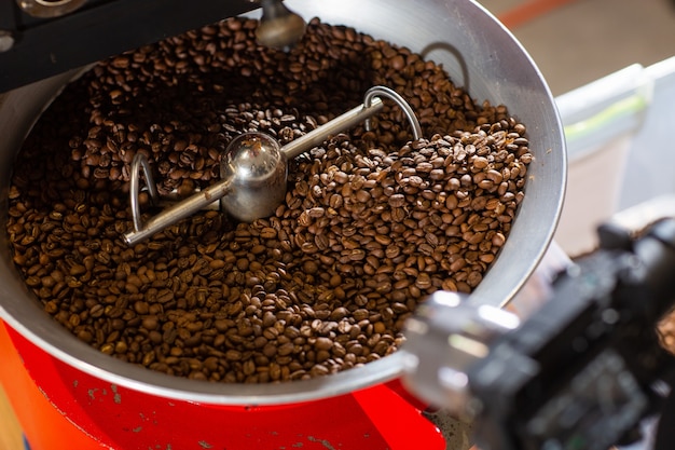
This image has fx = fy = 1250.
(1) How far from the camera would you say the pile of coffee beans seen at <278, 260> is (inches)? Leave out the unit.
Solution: 31.8
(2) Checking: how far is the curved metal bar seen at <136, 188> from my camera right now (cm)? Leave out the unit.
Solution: 76.4
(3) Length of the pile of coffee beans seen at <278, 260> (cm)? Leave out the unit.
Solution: 33.8
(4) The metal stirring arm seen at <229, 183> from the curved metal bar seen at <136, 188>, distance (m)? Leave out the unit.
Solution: 0.064
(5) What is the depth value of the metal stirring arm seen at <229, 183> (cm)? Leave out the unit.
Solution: 79.8
